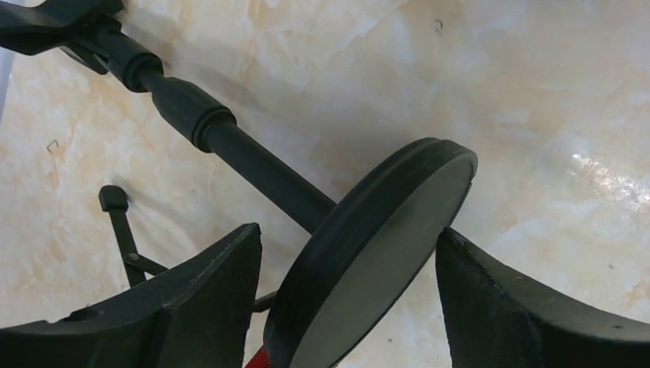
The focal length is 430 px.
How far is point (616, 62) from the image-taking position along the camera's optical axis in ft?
0.54

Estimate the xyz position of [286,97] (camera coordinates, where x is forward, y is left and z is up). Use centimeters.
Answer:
(23.2, 2.1, 4.7)

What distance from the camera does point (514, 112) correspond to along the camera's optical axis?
0.18 metres

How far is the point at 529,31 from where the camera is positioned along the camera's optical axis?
0.575ft

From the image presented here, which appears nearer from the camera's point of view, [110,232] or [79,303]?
[110,232]

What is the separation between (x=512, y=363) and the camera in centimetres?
7.4

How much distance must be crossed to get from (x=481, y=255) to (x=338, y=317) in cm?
5.4

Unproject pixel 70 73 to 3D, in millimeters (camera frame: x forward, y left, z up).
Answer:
(301, 175, 76)

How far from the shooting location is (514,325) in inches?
2.88

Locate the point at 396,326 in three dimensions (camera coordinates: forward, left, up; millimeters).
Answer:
(232, -39, -78)

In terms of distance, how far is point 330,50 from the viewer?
0.21 meters

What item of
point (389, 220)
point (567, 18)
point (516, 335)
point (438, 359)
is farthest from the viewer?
point (438, 359)

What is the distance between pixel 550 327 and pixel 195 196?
0.24 m

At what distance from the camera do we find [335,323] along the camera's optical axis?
0.14 metres

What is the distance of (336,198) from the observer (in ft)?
0.76

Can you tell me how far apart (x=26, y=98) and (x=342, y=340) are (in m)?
0.31

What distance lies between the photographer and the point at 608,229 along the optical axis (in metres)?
0.18

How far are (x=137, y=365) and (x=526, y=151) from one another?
17.4cm

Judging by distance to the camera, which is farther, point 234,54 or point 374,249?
point 234,54

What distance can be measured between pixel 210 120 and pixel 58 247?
0.23m

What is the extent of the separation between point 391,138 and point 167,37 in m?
0.15

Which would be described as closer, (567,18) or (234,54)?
(567,18)

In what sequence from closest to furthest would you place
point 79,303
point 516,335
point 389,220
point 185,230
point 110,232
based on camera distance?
1. point 516,335
2. point 389,220
3. point 185,230
4. point 110,232
5. point 79,303
